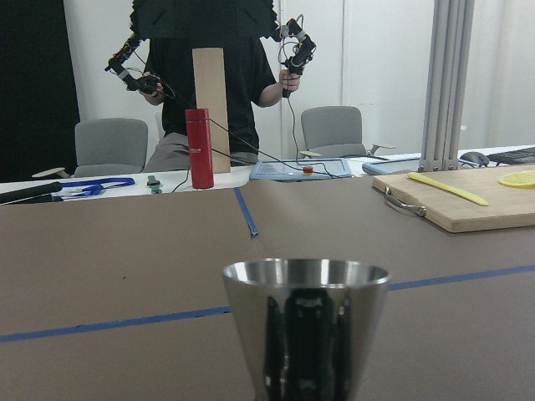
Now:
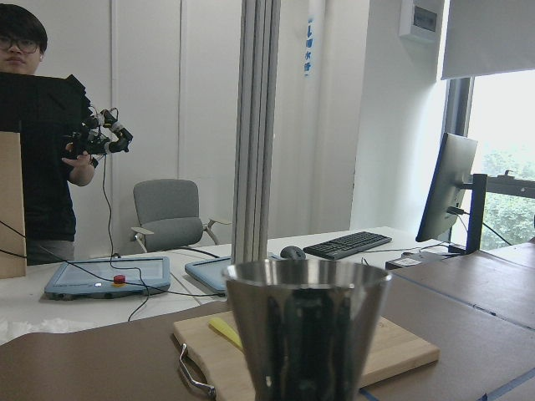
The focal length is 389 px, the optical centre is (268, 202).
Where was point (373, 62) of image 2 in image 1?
out of view
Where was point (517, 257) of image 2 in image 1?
out of view
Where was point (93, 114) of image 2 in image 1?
[278, 27]
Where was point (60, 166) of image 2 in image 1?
[247, 88]
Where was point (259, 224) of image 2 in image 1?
[455, 93]
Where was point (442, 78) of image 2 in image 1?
out of view
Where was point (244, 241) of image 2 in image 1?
[438, 110]
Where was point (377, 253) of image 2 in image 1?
out of view
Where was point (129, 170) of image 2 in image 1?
[296, 99]
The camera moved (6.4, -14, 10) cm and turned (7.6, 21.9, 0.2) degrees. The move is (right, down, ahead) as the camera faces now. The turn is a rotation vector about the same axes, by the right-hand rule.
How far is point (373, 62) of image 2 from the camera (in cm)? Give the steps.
In image 1: out of view, so can't triangulate
Estimated depth ~ 251.9 cm
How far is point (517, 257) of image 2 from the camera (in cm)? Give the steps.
In image 1: out of view, so can't triangulate
Estimated depth ~ 114.6 cm
